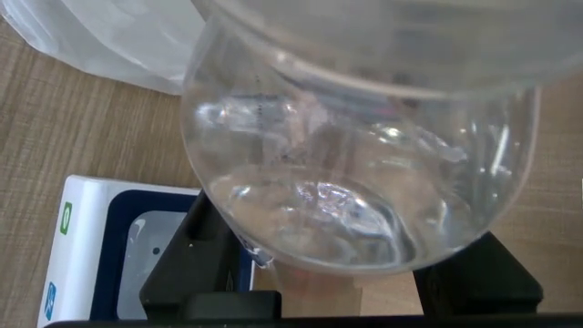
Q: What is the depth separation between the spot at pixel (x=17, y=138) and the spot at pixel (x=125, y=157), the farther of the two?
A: 3.5 centimeters
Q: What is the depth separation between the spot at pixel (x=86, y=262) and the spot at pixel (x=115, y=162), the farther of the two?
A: 6.0 centimeters
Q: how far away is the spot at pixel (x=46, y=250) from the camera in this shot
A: 17.7 centimeters
